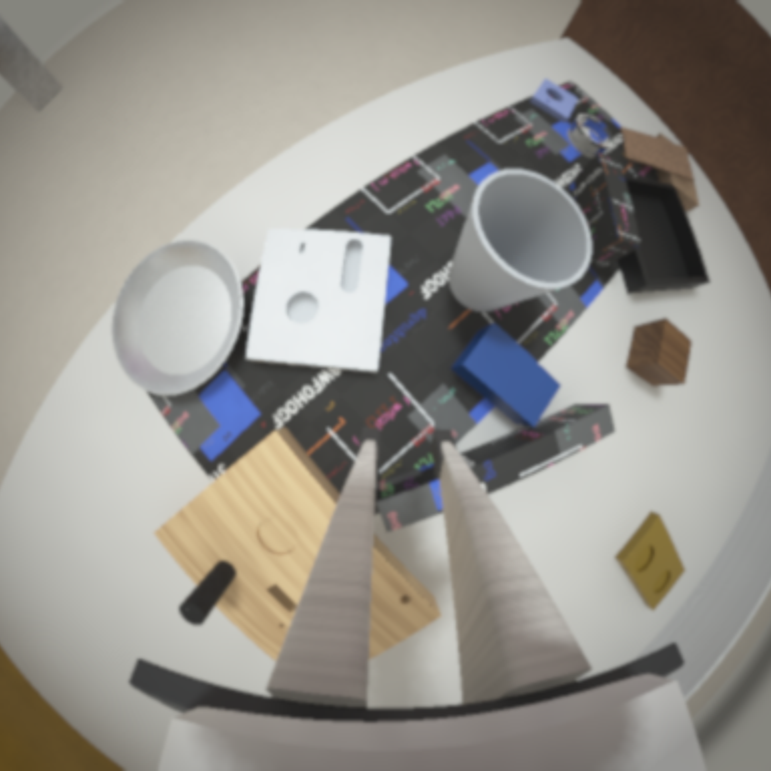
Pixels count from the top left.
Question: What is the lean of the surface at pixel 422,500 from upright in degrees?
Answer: Approximately 89 degrees.

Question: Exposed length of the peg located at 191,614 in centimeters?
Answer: Approximately 7 centimeters.

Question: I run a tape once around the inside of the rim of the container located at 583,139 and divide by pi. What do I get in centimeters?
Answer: Approximately 5 centimeters.

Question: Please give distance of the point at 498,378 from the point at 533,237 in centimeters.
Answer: Approximately 11 centimeters.

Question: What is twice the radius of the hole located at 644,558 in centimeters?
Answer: Approximately 3 centimeters.

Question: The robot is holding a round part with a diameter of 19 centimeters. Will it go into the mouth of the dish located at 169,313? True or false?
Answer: False.

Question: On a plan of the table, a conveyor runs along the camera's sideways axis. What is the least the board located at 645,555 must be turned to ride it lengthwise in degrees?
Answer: Approximately 48 degrees.

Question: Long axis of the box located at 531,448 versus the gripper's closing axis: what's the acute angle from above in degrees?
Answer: Approximately 21 degrees.

